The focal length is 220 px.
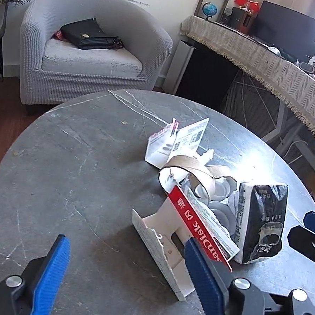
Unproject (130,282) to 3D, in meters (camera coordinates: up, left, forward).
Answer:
(-0.089, 0.017, 0.136)

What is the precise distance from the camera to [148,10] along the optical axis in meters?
1.303

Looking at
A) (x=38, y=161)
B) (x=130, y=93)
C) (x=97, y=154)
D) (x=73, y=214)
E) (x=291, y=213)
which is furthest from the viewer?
(x=130, y=93)

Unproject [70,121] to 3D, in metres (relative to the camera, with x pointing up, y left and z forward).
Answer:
(0.045, 0.103, 0.244)

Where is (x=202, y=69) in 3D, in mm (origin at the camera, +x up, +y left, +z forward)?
(648, -344, 1482)

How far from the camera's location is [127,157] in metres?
0.232

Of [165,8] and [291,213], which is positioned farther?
[165,8]

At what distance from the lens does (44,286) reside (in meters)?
0.064

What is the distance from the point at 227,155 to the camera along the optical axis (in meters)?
0.312

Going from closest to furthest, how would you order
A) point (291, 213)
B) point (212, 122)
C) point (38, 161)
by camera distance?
point (38, 161)
point (291, 213)
point (212, 122)

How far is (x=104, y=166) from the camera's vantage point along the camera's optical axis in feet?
0.687

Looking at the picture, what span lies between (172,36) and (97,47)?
76.8 cm

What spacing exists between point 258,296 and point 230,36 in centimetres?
136.7

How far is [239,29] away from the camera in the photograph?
140.1cm

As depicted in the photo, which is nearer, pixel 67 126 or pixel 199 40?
pixel 67 126

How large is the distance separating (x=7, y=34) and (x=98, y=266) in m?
1.585

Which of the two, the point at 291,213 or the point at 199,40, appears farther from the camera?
the point at 199,40

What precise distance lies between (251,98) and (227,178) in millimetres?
1517

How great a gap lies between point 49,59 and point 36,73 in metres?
0.081

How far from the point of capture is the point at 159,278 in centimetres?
14.6

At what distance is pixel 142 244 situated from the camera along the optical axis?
16.3 cm

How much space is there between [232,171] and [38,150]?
9.53 inches

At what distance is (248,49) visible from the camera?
1.000m
